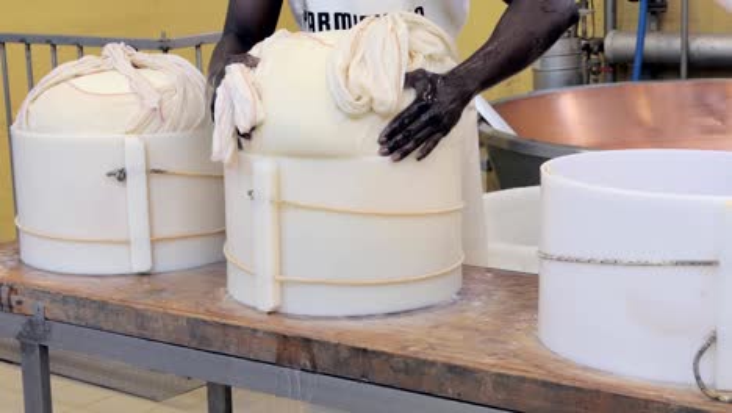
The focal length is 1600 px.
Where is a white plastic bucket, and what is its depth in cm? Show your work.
Location: (344, 232)
Opposite edges: (229, 238), (460, 229)
Size in pixels = √((460 - 229)² + (238 - 229)²) = 231 px
Physical size ≈ 45.0 cm
Distance = focal length · physical size / size in pixels = 1600 · 45.0 / 231 = 311.7 cm
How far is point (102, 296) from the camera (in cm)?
332.5
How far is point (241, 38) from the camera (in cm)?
372.5
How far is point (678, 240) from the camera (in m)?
2.670
